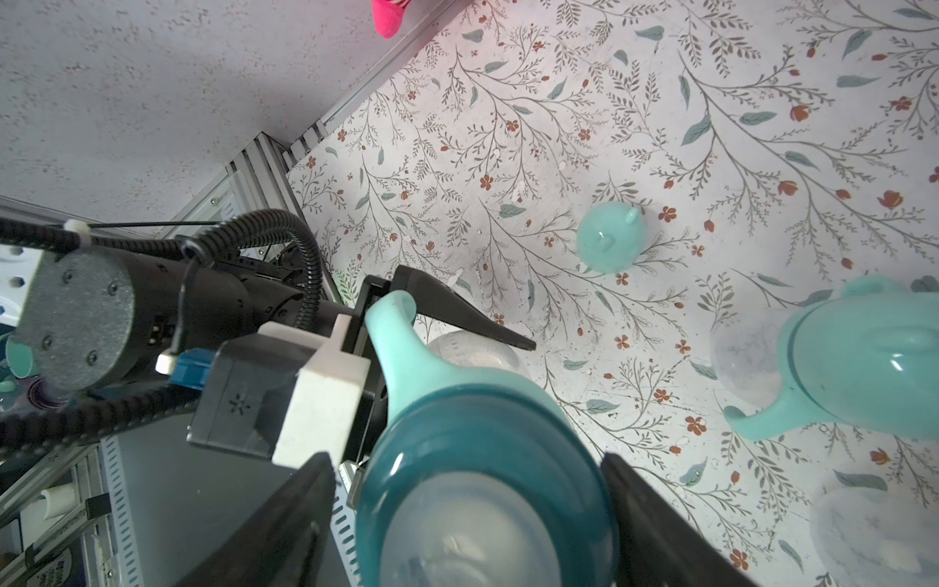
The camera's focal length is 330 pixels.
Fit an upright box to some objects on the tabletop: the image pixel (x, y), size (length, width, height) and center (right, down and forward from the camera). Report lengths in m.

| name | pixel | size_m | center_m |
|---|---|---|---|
| teal teapot lid | [611, 237] | [0.061, 0.057, 0.054] | [0.143, -0.051, 0.339] |

